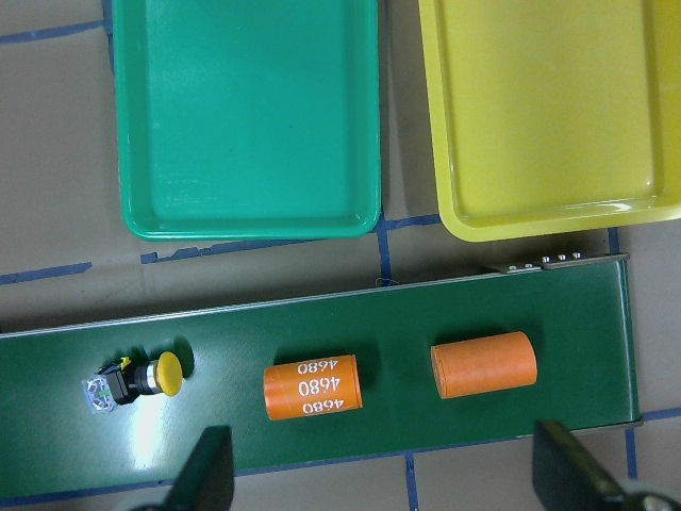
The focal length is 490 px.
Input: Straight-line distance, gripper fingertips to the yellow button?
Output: approx. 33.0 cm
